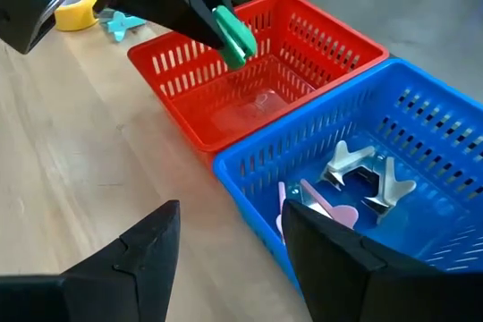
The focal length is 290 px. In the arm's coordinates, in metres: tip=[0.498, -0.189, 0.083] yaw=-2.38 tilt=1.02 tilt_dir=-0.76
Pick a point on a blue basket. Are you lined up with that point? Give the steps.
Blue basket: at (453, 117)
Spot straight below the gripper: (236, 276)
Gap right in the image ≈ 0.137 m
Gap up in the image ≈ 0.077 m
Image right, in the arm's axes = (cos(yaw), sin(yaw)) = (cos(-2.38), sin(-2.38)) = (-0.724, -0.690)
Image up, in the arm's axes = (-sin(yaw), cos(yaw)) = (0.690, -0.724)
Move = gap right · image right + gap up · image up = 0.137 · (-0.724, -0.690) + 0.077 · (0.690, -0.724) = (-0.046, -0.150) m
Target = tip + move = (0.498, -0.189) + (-0.046, -0.150) = (0.452, -0.339) m
Distance to move = √((-0.046)² + (-0.150)²) = 0.157 m
Lined up (within 0.02 m)? 0.157 ≥ 0.02, so no
